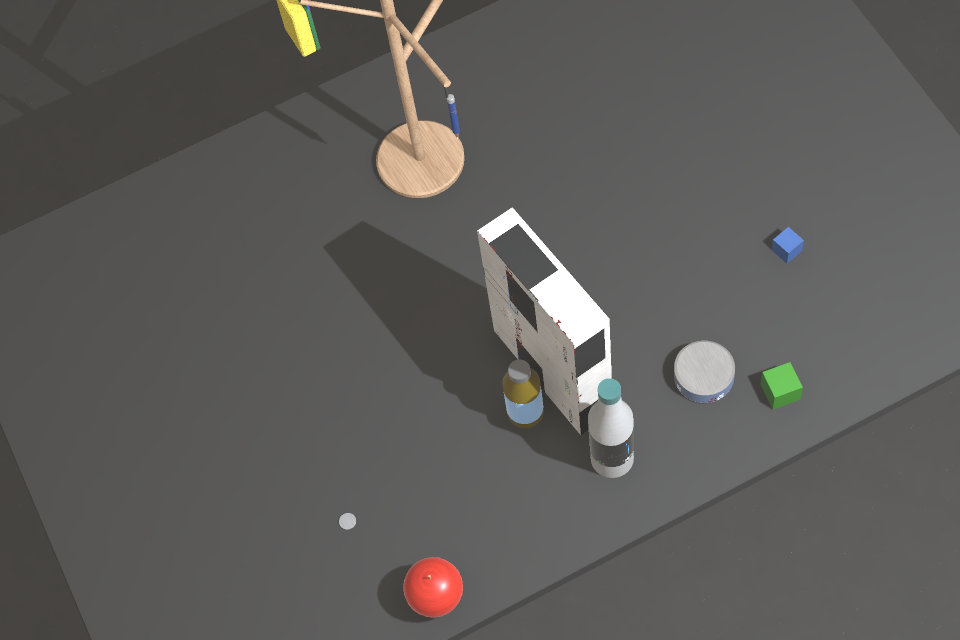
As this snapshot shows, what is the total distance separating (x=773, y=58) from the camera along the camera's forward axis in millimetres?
2699

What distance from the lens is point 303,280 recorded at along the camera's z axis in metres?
2.59

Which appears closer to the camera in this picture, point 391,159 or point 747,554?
point 391,159

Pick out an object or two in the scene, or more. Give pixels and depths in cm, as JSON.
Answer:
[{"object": "bottle", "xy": [611, 431], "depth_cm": 227.3}, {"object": "can", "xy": [704, 371], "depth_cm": 242.9}]

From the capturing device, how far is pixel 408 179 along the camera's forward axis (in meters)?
2.64

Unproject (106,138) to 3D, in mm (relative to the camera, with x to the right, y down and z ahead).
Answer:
(-775, -377, 3599)

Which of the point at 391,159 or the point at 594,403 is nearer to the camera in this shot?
the point at 594,403

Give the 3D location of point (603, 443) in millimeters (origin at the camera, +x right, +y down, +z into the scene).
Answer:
(164, 164, 2302)

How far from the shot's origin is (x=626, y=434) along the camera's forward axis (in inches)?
90.13

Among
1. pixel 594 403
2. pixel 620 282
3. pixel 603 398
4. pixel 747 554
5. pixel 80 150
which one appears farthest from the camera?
pixel 80 150

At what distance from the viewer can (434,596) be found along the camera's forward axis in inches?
89.74

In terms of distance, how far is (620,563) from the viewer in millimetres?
3090

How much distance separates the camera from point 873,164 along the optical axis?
259.8 centimetres

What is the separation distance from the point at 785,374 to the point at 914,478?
81.9 cm

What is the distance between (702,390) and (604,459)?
0.18 metres

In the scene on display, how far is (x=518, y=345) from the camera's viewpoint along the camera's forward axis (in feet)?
8.02

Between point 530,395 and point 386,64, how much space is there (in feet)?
2.23

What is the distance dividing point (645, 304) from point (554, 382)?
222mm
